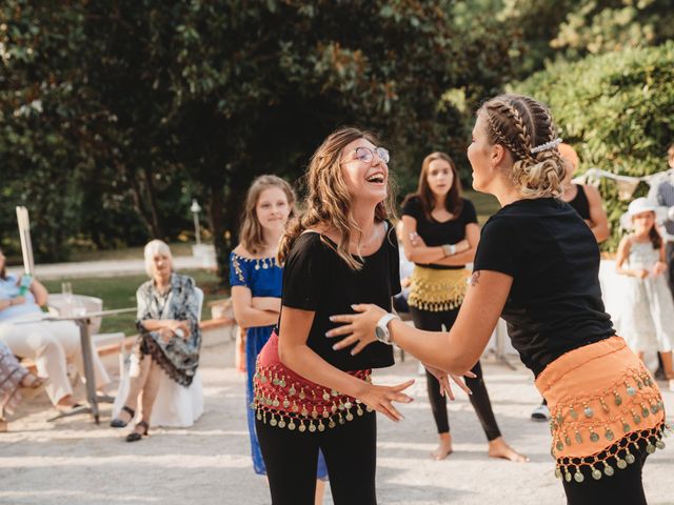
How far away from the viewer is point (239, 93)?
9.91m

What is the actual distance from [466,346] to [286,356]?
637 millimetres

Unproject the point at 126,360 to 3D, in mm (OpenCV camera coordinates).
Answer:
(-2049, 1053, 7219)

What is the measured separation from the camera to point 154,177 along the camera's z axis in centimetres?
1304

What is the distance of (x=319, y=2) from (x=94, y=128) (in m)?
3.77

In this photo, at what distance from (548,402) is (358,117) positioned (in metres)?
9.03

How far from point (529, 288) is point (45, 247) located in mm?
22375

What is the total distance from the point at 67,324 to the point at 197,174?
602 cm

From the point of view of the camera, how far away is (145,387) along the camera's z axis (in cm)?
603

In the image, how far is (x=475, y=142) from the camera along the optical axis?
226 cm

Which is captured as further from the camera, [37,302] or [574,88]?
[574,88]

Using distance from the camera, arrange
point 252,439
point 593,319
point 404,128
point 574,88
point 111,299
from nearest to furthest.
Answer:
point 593,319 → point 252,439 → point 574,88 → point 404,128 → point 111,299

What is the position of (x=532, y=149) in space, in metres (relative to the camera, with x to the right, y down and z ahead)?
(0.57, -0.30, 2.15)

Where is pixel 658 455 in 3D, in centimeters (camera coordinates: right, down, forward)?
(206, 130, 473)

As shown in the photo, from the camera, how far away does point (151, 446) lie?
5547mm

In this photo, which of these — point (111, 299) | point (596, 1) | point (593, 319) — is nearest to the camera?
point (593, 319)

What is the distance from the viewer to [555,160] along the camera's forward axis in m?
2.18

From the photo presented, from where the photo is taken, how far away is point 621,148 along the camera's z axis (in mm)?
8508

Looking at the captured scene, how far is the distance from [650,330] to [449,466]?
113 inches

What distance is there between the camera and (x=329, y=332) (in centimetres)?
231

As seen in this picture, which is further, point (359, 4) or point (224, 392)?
point (359, 4)

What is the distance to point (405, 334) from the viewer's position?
2.25m
